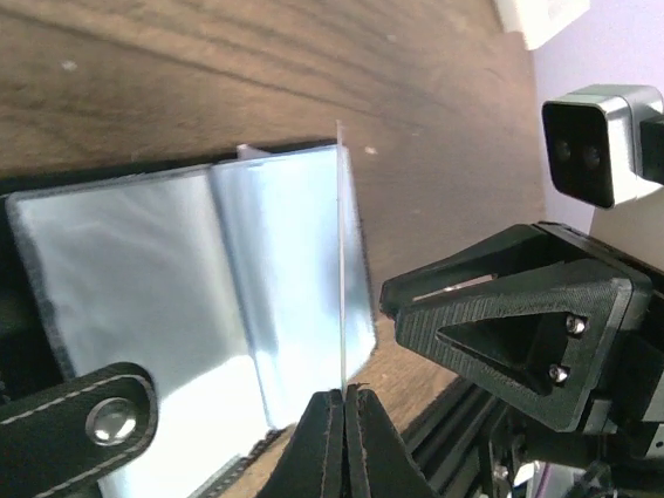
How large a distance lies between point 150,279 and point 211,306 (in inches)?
0.87

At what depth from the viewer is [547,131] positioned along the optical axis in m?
0.20

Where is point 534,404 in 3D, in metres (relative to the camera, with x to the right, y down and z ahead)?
(0.079, 0.060, 0.175)

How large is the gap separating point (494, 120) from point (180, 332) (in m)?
0.40

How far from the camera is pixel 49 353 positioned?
106 mm

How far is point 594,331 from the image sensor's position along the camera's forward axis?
161mm

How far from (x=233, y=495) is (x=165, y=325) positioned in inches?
2.71

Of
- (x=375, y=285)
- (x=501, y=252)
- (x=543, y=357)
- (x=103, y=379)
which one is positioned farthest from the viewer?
(x=375, y=285)

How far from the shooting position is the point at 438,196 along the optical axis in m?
0.32

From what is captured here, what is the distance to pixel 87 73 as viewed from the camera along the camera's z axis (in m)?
0.12

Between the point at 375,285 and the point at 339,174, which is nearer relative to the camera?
the point at 339,174

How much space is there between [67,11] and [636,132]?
0.18 m

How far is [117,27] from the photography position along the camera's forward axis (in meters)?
0.13

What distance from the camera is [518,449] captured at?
396mm

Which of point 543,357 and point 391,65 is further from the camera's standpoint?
point 391,65

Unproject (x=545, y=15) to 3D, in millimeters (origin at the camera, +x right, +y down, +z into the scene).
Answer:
(213, -233, 450)

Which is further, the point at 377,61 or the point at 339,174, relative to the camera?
the point at 377,61

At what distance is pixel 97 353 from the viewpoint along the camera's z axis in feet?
0.37

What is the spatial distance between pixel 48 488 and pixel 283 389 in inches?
3.37

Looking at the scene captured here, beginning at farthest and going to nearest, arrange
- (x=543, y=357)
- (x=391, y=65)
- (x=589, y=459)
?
(x=589, y=459)
(x=391, y=65)
(x=543, y=357)

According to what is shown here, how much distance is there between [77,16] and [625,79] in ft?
2.25

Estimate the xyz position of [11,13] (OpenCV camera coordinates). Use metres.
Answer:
(-0.075, -0.055, 0.108)

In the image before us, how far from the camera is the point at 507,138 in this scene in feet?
1.58
